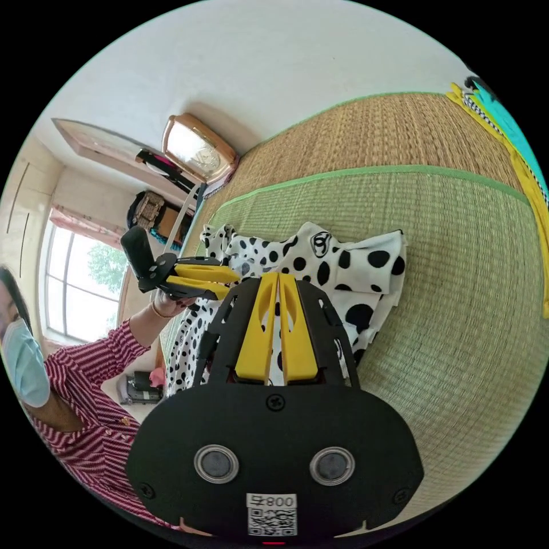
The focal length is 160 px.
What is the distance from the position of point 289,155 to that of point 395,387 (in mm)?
464

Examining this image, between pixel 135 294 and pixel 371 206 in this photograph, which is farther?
pixel 135 294

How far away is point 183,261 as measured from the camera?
0.812ft

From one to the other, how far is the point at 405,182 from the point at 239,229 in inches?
13.64

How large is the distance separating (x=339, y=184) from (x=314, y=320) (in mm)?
218

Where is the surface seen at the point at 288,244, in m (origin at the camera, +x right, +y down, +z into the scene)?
(0.019, -0.049, 0.226)

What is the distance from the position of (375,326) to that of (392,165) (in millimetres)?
209

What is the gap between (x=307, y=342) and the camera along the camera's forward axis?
7.2 centimetres

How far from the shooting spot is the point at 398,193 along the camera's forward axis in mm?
143

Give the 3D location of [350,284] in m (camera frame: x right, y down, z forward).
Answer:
(0.075, 0.005, 0.150)

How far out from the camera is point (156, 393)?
2.07m

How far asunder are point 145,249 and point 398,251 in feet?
1.08

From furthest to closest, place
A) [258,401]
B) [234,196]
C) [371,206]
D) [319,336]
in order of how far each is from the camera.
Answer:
[234,196]
[371,206]
[319,336]
[258,401]

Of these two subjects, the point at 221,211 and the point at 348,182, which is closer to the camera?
the point at 348,182

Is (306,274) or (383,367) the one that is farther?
(306,274)

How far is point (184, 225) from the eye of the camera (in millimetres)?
1780

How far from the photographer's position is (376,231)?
0.16 meters

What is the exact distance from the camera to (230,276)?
0.23 meters

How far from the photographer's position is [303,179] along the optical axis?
0.26 m

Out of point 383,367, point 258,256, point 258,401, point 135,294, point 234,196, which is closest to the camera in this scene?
point 258,401

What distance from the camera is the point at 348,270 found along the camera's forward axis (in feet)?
0.48

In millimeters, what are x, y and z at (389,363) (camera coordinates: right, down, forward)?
(111, 82, 121)

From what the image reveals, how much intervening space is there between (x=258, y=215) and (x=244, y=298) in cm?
28.3
